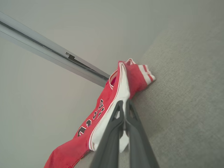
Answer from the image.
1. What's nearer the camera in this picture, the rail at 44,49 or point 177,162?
point 177,162
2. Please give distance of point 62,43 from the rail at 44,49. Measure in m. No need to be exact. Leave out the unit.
0.07
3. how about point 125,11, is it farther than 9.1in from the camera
yes
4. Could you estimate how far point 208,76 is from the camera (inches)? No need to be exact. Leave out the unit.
5
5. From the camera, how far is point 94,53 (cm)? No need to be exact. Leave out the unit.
47
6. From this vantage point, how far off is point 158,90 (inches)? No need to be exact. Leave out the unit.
8
